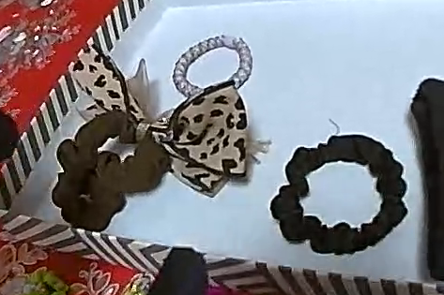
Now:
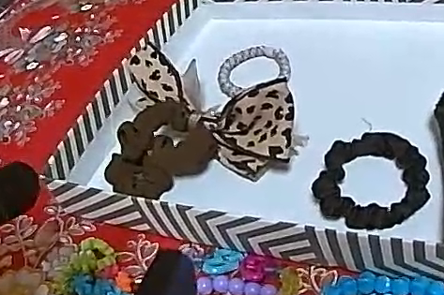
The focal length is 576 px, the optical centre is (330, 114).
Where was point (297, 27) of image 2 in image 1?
[259, 12]
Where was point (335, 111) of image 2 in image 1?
[300, 111]
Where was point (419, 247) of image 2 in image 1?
[388, 286]
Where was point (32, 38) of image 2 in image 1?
out of view
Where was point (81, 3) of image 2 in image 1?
out of view
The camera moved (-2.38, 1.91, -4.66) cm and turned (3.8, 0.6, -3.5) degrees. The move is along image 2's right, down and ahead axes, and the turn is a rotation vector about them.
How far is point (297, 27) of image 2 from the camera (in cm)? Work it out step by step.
Same point in image 1: (259, 12)
Lens distortion: small
Corrected for the turn = (259, 12) rotated by (-3.8, -0.6, 3.5) degrees = (259, 47)
Disparity in x = 259 - 297 = -38 px
Pixels from centre = 259 - 330 = -71 px
Depth = (focal length × move right - pixels from centre × move ahead) / disparity = (576 × (-2.38) - (-71) × (-4.66)) / (-38) = (-1370.88 - 330.86) / (-38) = -1701.74 / (-38) = 44.8 cm
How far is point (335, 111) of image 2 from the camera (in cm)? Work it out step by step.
Same point in image 1: (300, 111)
Lens distortion: small
Corrected for the turn = (300, 111) rotated by (-3.8, -0.6, 3.5) degrees = (293, 147)
Disparity in x = 293 - 335 = -42 px
Pixels from centre = 293 - 330 = -37 px
Depth = (focal length × move right - pixels from centre × move ahead) / disparity = (576 × (-2.38) - (-37) × (-4.66)) / (-42) = (-1370.88 - 172.42) / (-42) = -1543.3 / (-42) = 36.7 cm
